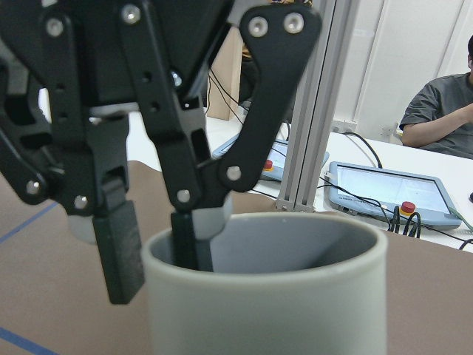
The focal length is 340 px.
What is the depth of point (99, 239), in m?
0.14
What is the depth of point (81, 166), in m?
0.13
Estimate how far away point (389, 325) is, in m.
0.44
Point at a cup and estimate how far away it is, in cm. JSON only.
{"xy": [294, 286], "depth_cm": 10.5}
